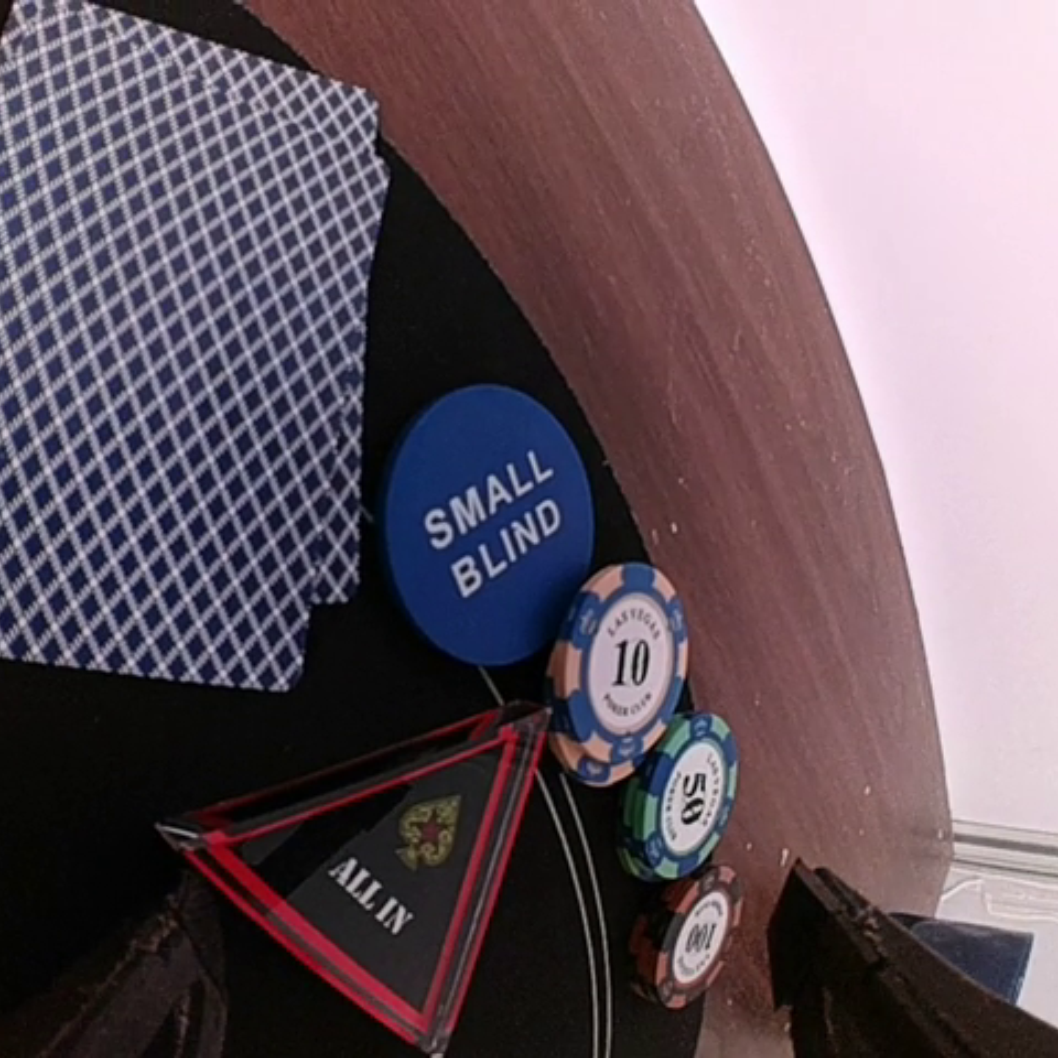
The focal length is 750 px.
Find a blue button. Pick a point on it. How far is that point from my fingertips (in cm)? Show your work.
Where the fingertips would meet: pixel (503, 923), depth ≈ 9.2 cm
Blue button: pixel (488, 501), depth ≈ 12.7 cm
Ahead = object depth − fingertip depth = 12.7 − 9.2 = 3.5 cm
Right of the fingertips ≈ -0.2 cm
Down from the fingertips ≈ -5.8 cm
Total distance = √(ahead² + right² + down²) = √(3.5² + (-0.2)² + (-5.8)²) = 6.8 cm
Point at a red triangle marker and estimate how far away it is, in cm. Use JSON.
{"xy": [371, 860], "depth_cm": 10.6}
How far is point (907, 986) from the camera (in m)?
0.06
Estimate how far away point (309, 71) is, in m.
0.10
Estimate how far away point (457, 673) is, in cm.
12.6
